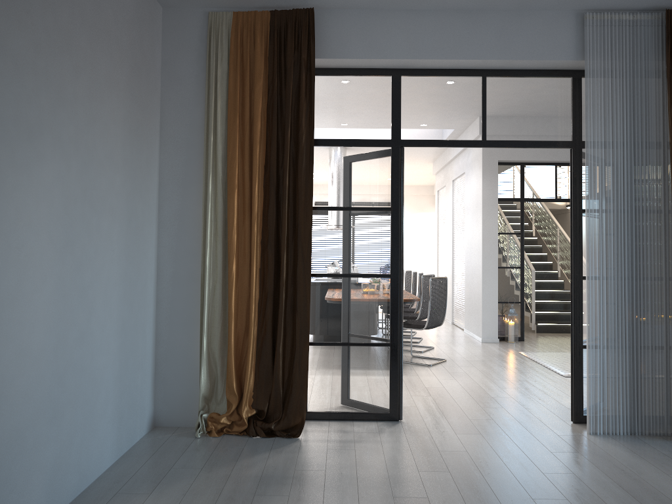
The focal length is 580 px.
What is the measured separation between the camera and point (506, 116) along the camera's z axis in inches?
177

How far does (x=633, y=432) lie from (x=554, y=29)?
9.73 ft

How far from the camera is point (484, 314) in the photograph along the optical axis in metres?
8.59

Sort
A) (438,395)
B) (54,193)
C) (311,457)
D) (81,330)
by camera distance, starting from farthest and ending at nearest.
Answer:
1. (438,395)
2. (311,457)
3. (81,330)
4. (54,193)

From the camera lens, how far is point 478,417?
4.55 meters

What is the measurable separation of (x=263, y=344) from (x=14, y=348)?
1.92 m

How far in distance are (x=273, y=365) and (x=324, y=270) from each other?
823mm

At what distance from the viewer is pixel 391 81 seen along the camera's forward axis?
14.8 feet

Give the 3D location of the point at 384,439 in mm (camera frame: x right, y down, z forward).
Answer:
(329, 1383, 3972)

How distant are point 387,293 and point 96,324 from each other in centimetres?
212

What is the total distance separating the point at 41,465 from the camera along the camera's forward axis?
8.61 ft

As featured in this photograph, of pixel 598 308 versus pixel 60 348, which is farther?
pixel 598 308

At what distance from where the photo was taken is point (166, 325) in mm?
4237

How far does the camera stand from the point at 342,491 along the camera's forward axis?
3.09m

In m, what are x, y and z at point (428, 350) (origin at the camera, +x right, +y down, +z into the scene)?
(1.23, 1.52, 7.77)

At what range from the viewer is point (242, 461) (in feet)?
11.6

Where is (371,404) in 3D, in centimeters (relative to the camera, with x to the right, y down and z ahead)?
(27, 128, 442)

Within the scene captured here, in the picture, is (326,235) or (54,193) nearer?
(54,193)

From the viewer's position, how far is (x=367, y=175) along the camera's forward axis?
4.48 m

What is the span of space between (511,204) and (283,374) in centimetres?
583

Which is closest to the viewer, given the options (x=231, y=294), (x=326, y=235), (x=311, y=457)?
(x=311, y=457)

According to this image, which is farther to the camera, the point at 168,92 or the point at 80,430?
the point at 168,92

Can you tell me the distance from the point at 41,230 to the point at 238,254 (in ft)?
5.54
